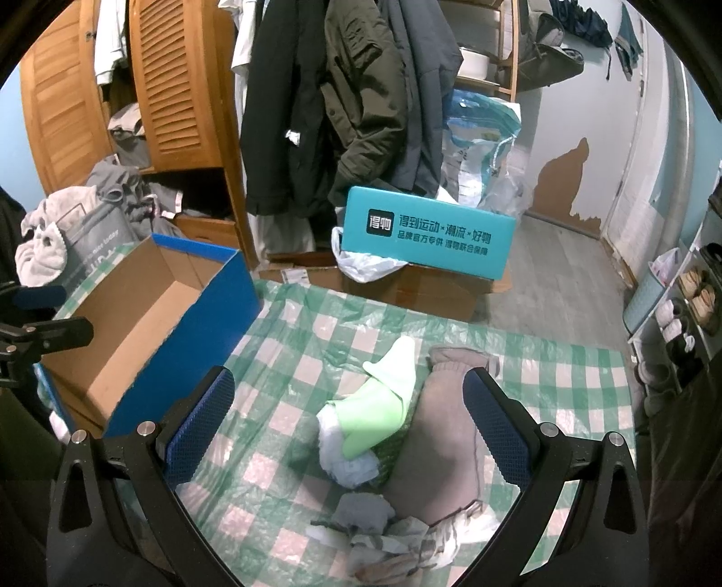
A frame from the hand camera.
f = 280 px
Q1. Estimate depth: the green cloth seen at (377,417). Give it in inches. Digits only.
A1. 9.6

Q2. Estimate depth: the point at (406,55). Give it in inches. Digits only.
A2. 14.6

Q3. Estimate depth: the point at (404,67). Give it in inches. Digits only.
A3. 15.0

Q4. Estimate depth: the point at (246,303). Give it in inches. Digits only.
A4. 14.1

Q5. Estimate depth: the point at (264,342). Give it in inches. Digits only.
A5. 13.5

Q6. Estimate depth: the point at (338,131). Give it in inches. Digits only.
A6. 21.8

